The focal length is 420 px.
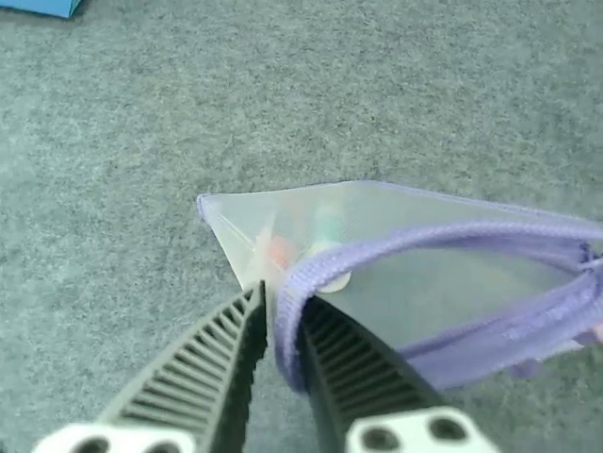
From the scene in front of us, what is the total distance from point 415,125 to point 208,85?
0.177m

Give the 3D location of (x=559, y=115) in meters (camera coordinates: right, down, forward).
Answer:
(0.226, -0.097, 0.372)

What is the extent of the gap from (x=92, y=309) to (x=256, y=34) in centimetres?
27.0

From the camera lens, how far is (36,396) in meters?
0.256

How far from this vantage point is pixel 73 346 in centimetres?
26.8

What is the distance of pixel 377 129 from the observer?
35.3 cm

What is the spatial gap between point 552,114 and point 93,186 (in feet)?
1.252

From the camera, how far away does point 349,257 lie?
0.391ft

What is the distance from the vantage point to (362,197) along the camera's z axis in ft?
1.032

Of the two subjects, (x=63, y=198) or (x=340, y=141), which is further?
(x=340, y=141)

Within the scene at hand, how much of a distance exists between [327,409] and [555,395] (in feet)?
0.843

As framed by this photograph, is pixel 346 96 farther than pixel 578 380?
Yes

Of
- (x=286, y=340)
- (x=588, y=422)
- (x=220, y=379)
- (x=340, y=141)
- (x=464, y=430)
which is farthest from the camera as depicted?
(x=340, y=141)

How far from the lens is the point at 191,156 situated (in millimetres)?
329

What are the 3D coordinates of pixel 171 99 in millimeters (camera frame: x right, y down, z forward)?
(-105, -104, 350)

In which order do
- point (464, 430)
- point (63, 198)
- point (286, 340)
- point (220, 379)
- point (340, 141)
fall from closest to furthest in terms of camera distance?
point (464, 430) < point (220, 379) < point (286, 340) < point (63, 198) < point (340, 141)

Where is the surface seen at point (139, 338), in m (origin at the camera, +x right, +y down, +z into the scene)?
(-0.102, 0.071, 0.273)

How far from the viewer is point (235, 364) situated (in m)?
0.097

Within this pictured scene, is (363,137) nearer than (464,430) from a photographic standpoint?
No

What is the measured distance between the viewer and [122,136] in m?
0.332

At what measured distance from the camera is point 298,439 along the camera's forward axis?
255 millimetres

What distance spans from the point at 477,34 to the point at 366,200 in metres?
0.224

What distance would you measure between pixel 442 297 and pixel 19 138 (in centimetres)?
33.2
